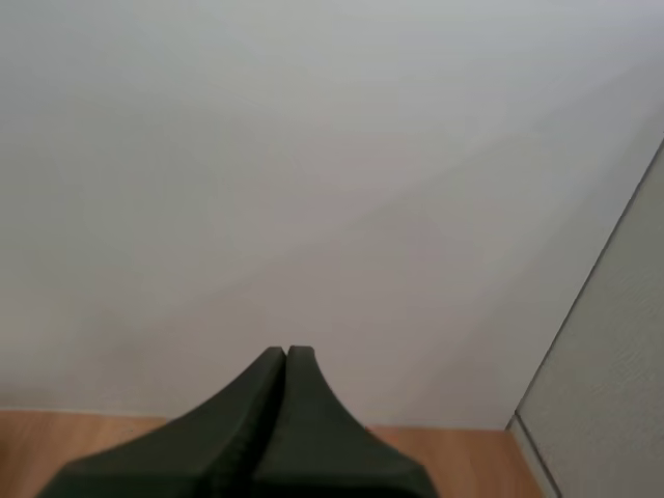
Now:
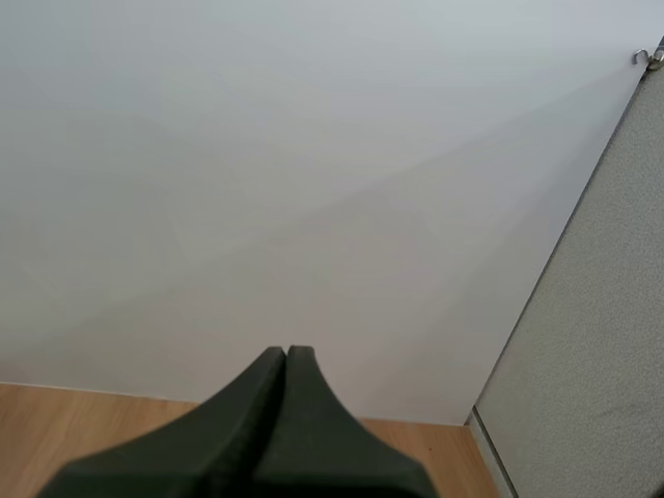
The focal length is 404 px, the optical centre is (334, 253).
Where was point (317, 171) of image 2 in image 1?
[340, 182]
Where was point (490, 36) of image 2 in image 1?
[532, 16]
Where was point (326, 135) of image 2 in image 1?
[347, 143]
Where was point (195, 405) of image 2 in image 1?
hidden
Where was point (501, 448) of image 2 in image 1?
[548, 456]
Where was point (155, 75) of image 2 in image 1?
[154, 92]
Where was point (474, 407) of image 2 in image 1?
[516, 411]
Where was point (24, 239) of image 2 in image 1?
[37, 272]
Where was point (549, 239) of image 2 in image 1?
[599, 236]
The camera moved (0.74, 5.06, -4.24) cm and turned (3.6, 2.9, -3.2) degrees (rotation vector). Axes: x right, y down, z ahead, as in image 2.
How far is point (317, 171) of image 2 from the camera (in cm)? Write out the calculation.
Same point in image 1: (340, 182)
Lens distortion: small
Without the rotation = (340, 182) rotated by (-3.6, -2.9, 3.2) degrees = (323, 208)
Shift in y = 208 - 171 = 37 px
Pixels from centre = 208 - 253 = -45 px
Depth = (focal length · move down - pixels from centre · move ahead) / shift = (404 · 5.06 - (-45) · (-4.24)) / 37 = (2044.24 - 190.8) / 37 = 1853.44 / 37 = 50.1 cm
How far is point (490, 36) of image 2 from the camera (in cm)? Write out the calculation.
Same point in image 1: (532, 16)
Lens distortion: small
Without the rotation = (532, 16) rotated by (-3.6, -2.9, 3.2) degrees = (513, 64)
Shift in y = 64 - 36 = 28 px
Pixels from centre = 64 - 253 = -189 px
Depth = (focal length · move down - pixels from centre · move ahead) / shift = (404 · 5.06 - (-189) · (-4.24)) / 28 = (2044.24 - 801.36) / 28 = 1242.88 / 28 = 44.4 cm
